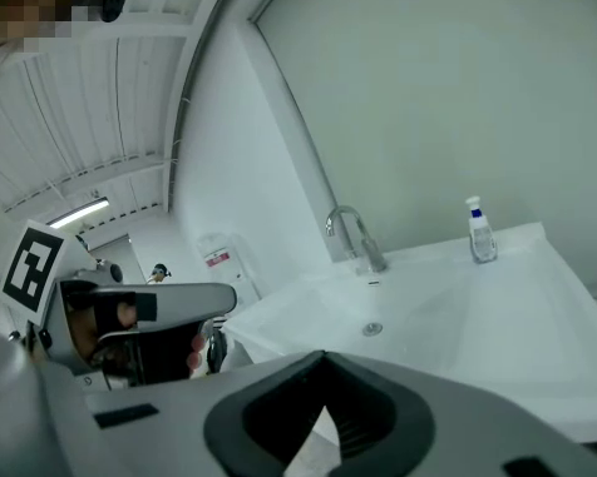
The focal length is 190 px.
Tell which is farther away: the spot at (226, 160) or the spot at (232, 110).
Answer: The spot at (226, 160), by depth.
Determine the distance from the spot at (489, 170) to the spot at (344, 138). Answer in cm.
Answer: Approximately 59.5cm.
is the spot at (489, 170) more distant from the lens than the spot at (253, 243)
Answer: nope
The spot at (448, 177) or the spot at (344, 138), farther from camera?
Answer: The spot at (344, 138) sits farther back.
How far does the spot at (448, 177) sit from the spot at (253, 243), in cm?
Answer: The distance is about 118.6cm.
